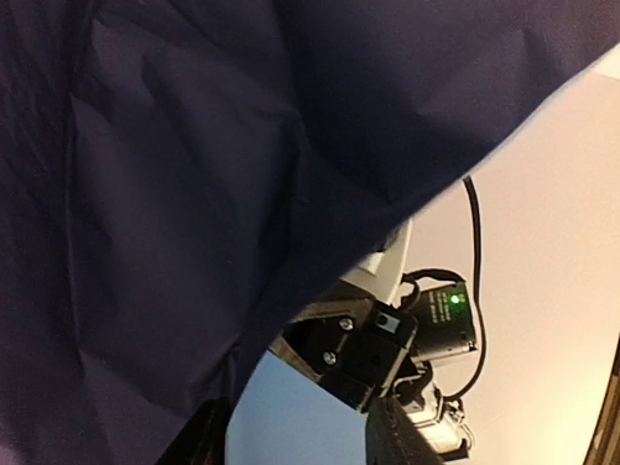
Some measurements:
Operator: How far off is point (512,234) from whoever took this picture? Reply in plain English.
Robot: Point (512,234) sits about 0.790 metres away.
Operator: Distance of point (110,121) from the lens? Reply in plain English.
Robot: Close to 0.155 metres.
Operator: What is the depth value of point (107,181)? Reply in plain English.
Robot: Depth: 0.157 metres.
Operator: For the log: distance between point (182,171) and point (71,349)? Reply in plain English.
Robot: It comes to 0.103 metres.
Operator: What distance is point (615,231) from the camera at? Reply in plain English.
Robot: I'd say 0.782 metres.
Operator: Depth estimate for point (71,349), please. Reply in plain English.
Robot: About 0.172 metres from the camera.
